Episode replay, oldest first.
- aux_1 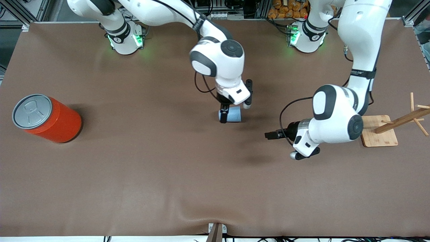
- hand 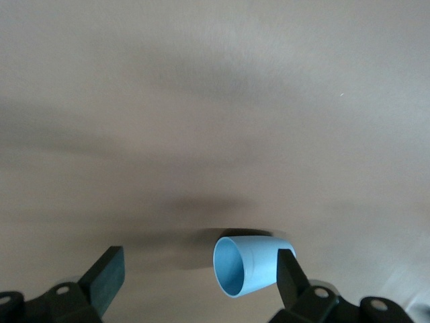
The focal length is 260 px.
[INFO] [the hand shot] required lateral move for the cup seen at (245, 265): right
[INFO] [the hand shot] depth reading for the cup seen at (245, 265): 12.3 in
